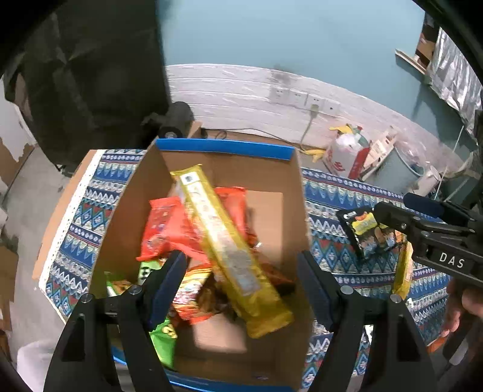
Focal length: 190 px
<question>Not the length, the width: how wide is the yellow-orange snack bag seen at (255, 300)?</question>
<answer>1.5 inches</answer>
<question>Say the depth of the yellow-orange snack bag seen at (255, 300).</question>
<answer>5.6 inches</answer>
